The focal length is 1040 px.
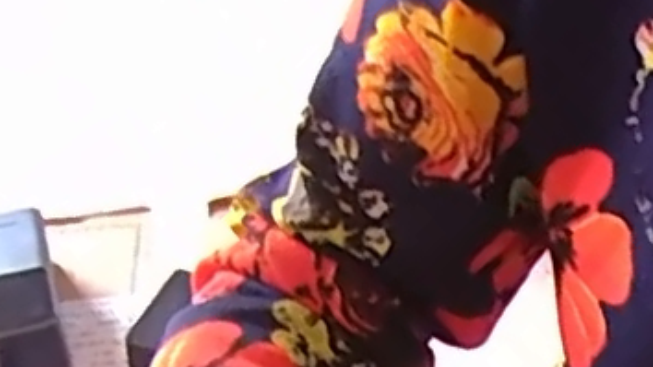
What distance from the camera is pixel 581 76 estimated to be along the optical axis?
0.261 metres

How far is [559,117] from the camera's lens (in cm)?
27.5

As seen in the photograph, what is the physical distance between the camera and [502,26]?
27.8 cm

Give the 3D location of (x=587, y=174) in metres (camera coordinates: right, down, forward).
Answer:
(0.069, -0.002, 0.271)

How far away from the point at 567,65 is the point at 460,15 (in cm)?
3.3

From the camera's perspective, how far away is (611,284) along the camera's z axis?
10.40 inches

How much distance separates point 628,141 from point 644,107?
0.035 ft

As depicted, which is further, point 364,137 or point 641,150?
point 364,137

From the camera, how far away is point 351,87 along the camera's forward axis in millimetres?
317

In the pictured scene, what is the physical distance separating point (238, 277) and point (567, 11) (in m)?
0.140

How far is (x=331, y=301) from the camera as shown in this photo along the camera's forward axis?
32.9 cm

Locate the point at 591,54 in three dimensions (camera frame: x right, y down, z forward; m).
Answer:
(0.065, -0.032, 0.255)

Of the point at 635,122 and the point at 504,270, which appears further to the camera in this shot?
the point at 504,270

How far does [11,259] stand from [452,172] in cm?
49.2

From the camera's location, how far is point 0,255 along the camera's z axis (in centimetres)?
72.1

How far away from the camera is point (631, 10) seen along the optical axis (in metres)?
0.242

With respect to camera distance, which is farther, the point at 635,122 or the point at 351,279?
the point at 351,279

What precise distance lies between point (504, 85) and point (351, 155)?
56mm

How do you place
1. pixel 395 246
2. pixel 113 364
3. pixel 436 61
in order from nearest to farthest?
pixel 436 61 → pixel 395 246 → pixel 113 364

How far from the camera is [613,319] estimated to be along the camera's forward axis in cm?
26.4

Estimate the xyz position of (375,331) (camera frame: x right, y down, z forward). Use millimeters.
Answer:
(16, 47, 332)

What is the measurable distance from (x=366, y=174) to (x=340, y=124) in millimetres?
17

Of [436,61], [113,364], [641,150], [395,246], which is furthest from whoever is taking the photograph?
[113,364]
